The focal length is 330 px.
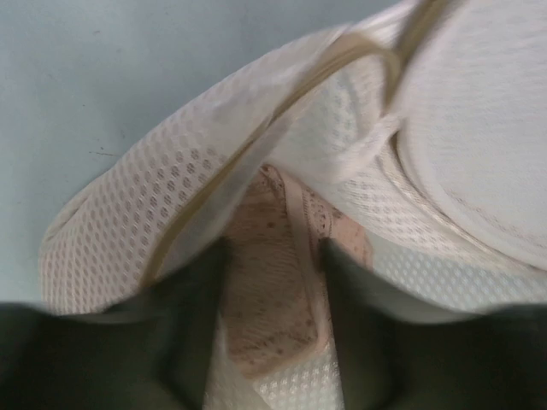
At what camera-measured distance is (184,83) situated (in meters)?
0.163

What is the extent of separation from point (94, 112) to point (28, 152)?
0.126 ft

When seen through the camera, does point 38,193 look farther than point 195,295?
Yes

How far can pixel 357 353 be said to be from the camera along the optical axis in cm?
8.3

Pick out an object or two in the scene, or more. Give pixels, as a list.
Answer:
- bra [265,299]
- laundry bag [171,196]

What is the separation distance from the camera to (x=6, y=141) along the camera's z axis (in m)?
0.159

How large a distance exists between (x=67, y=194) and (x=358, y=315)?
0.160 m

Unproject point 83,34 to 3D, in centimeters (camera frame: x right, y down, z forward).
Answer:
(-8.8, -7.9, 15.1)

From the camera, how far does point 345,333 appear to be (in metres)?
0.098

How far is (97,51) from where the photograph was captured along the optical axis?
154mm

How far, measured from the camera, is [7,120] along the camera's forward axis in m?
0.157

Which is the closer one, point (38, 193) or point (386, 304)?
point (386, 304)

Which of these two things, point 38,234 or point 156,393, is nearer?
point 156,393

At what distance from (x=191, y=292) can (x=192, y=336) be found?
1.2 centimetres

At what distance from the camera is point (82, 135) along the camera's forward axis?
164mm

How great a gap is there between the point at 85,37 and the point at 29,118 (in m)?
0.047

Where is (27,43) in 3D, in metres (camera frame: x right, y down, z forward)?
(-0.112, -0.074, 0.149)

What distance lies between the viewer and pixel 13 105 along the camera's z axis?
155mm
